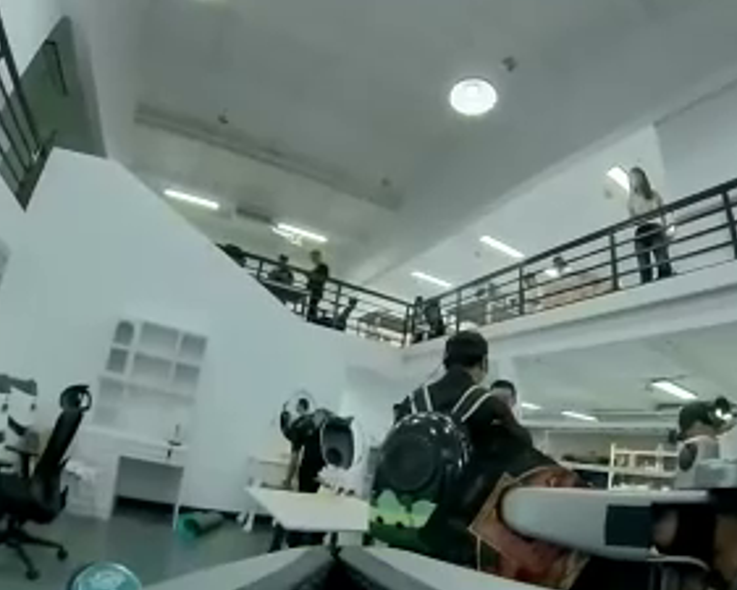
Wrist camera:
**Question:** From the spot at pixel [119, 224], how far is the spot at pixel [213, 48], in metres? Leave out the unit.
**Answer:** 3.49

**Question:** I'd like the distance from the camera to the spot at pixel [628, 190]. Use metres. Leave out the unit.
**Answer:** 7.09

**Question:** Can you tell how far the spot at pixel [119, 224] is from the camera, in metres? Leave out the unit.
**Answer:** 4.32

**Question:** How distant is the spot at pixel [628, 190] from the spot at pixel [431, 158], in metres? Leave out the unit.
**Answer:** 3.85

